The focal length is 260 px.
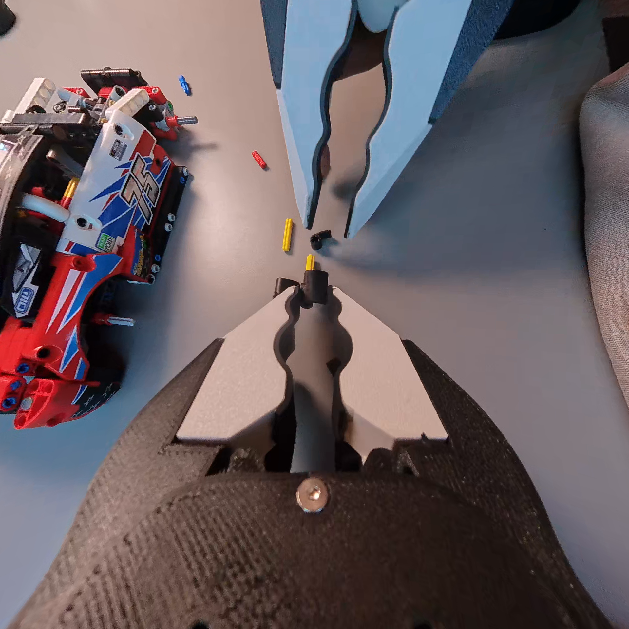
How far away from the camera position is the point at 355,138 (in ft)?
0.639

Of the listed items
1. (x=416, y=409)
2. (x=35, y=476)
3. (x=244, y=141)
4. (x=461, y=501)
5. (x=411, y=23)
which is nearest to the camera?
(x=461, y=501)

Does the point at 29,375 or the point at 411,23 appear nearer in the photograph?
the point at 411,23

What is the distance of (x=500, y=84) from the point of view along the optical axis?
0.626 ft

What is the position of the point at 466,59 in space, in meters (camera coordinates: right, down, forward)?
(0.059, -0.099, 0.102)

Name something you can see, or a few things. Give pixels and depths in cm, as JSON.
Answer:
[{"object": "red pin", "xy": [259, 160], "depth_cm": 19.4}, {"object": "blue pin", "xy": [184, 83], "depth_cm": 22.4}, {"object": "black connector", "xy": [316, 284], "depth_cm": 15.2}, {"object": "loose yellow axle", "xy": [288, 235], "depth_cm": 17.5}, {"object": "grey cloth", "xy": [605, 238], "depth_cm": 13.9}]

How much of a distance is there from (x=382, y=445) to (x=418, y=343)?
99 mm

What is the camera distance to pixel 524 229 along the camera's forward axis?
0.162m

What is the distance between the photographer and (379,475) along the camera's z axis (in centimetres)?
5.4

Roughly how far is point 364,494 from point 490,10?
0.521 ft

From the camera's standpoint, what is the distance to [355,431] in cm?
7.0

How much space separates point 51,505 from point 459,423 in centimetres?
22.3

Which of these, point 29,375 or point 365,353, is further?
point 29,375

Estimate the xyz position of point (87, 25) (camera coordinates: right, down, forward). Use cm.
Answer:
(-23.1, -29.4, 26.8)

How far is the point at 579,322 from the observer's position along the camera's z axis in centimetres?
14.5

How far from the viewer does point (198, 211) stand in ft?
0.639

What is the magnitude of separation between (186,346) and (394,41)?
0.182 m

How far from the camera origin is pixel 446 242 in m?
0.166
